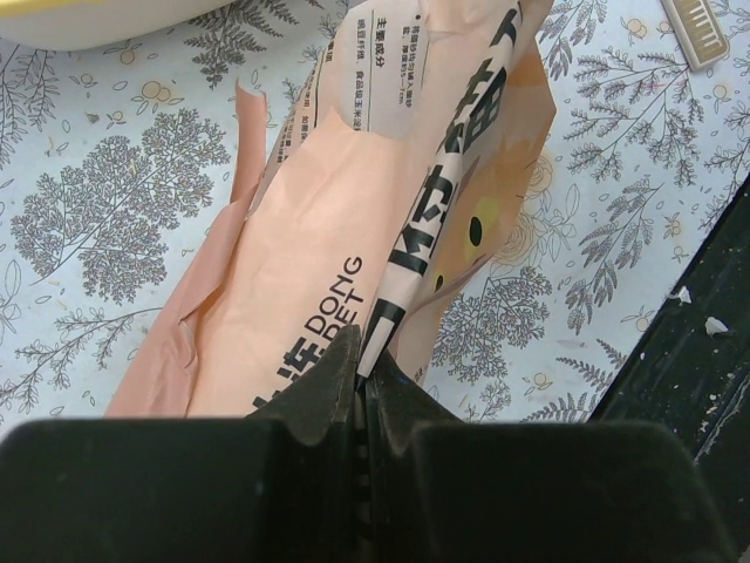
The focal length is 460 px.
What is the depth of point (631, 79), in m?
0.289
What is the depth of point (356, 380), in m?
0.101
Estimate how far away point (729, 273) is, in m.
0.289
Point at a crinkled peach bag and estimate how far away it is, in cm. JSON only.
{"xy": [413, 135], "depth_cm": 16.3}
